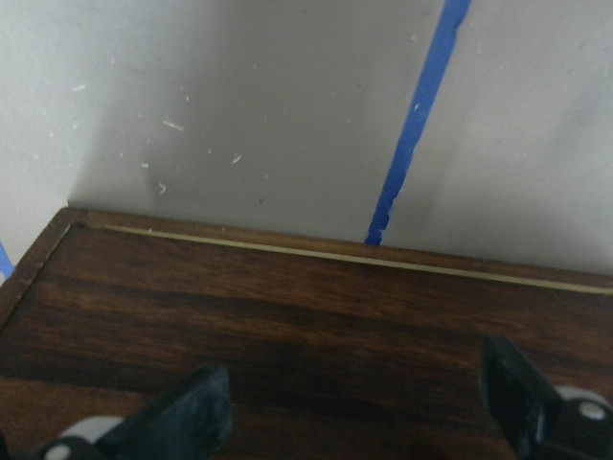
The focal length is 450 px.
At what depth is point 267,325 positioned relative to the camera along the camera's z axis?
0.222 m

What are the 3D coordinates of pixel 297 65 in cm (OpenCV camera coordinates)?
(-0.7, -7.2, 19.8)

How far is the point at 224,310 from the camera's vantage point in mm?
225

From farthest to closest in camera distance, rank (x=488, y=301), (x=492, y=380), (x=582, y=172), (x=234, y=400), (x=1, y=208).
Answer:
(x=1, y=208)
(x=488, y=301)
(x=582, y=172)
(x=234, y=400)
(x=492, y=380)

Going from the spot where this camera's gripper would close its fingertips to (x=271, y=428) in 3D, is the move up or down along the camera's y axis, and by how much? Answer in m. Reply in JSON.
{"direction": "down", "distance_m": 0.044}

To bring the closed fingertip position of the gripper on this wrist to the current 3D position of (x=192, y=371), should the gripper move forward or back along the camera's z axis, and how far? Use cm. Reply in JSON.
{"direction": "back", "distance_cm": 3.9}

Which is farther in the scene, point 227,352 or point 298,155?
point 298,155

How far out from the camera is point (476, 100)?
20.3 cm

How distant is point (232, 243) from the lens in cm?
25.8

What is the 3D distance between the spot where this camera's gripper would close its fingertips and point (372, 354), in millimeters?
64

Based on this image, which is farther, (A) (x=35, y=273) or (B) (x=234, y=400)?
(A) (x=35, y=273)

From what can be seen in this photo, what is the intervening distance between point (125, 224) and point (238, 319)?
0.299 ft

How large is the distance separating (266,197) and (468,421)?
150 mm

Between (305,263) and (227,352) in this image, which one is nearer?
(227,352)

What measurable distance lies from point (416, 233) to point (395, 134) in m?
0.069

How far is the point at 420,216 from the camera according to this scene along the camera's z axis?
25.3 cm

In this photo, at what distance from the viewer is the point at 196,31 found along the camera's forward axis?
0.626 ft

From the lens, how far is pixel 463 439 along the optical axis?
19.1 centimetres

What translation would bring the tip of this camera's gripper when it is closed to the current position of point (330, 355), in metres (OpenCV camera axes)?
(-0.004, 0.022, 0.054)

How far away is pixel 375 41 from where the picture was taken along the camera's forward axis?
0.617ft

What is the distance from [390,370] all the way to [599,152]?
14.6 cm

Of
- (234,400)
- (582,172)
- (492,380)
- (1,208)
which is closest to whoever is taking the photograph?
(492,380)

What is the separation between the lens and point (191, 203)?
0.258 meters

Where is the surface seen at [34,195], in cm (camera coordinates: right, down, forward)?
(-16.5, -2.0, 26.4)

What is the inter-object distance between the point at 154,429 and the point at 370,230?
18.7 cm

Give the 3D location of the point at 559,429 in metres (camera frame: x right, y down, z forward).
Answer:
(0.049, 0.040, 0.089)

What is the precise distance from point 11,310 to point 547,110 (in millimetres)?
265
